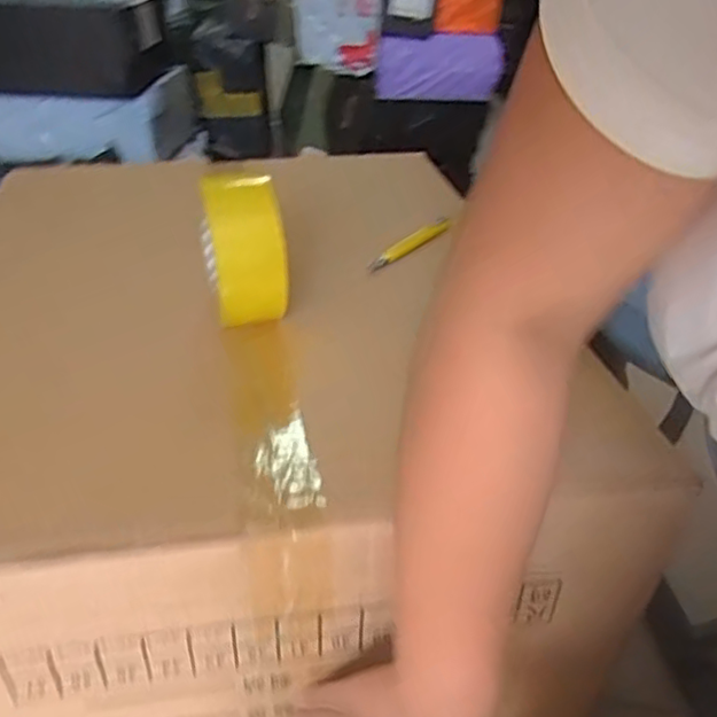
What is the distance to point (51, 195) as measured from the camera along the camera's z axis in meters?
0.804

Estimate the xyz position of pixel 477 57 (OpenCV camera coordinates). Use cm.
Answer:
(24.9, -62.4, 151.5)

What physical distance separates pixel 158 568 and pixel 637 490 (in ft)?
0.939

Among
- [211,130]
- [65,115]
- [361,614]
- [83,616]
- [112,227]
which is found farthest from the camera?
[211,130]

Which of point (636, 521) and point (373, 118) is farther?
point (373, 118)

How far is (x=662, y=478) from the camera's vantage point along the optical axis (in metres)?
0.422

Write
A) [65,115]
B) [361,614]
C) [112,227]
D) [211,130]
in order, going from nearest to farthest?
[361,614], [112,227], [65,115], [211,130]

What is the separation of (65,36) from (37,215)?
49.6cm

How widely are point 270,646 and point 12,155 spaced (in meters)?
1.097

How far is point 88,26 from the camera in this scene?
111.7cm

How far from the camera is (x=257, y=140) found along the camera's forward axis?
1.525m

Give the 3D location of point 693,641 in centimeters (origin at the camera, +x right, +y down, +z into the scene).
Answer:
(33.5, 28.4, 67.8)

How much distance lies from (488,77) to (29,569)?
144.6cm

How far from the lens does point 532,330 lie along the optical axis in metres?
0.294

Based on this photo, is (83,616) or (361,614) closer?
(83,616)

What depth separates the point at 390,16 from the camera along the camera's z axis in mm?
1418

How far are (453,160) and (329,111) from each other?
32.0 centimetres

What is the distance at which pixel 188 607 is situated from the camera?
400mm

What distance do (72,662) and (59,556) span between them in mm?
87

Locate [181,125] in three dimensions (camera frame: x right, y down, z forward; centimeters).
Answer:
(-34.7, -45.3, 139.7)

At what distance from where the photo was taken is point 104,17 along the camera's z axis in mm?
1116

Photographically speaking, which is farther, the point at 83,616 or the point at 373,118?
the point at 373,118

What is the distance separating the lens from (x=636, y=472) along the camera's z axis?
41.3 centimetres
